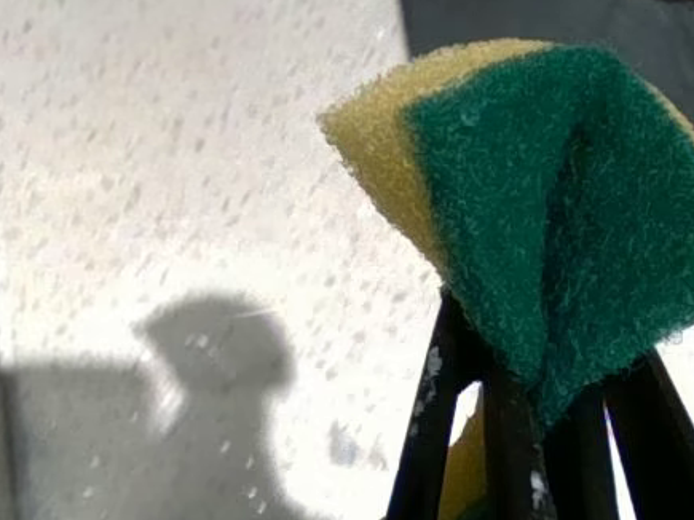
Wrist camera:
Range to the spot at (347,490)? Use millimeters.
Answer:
349 millimeters
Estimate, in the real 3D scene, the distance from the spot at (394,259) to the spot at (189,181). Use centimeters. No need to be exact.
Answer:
7 centimeters
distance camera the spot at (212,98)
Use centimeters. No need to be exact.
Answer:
37 centimeters
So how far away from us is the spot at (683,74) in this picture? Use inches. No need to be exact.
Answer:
26 inches
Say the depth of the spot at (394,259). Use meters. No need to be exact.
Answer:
0.36 meters
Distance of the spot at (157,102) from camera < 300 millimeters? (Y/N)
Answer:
N
